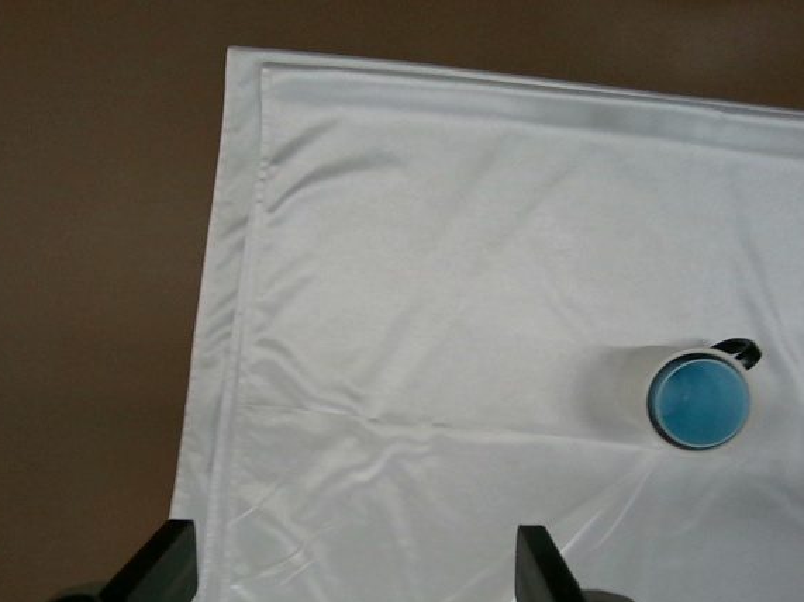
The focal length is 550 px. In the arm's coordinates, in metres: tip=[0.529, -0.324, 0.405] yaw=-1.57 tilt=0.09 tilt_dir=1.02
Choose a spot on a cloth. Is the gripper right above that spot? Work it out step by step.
Cloth: pixel (441, 242)
Where the gripper would land: (414, 388)
Error right in the picture ≈ 0.030 m
Error up in the picture ≈ 0.149 m
Picture right, in the arm's axes = (cos(yaw), sin(yaw)) = (cos(-1.57), sin(-1.57)) = (0.001, -1.000)
Picture up, in the arm's axes = (-sin(yaw), cos(yaw)) = (1.000, 0.001)
Move = error right × picture right + error up × picture up = 0.030 × (0.001, -1.000) + 0.149 × (1.000, 0.001) = (0.149, -0.030) m
Target = tip + move = (0.529, -0.324) + (0.149, -0.030) = (0.678, -0.354) m
Length of the move = √(0.149² + (-0.030)²) = 0.152 m
Lined up (within 0.02 m)? 0.152 ≥ 0.02, so no
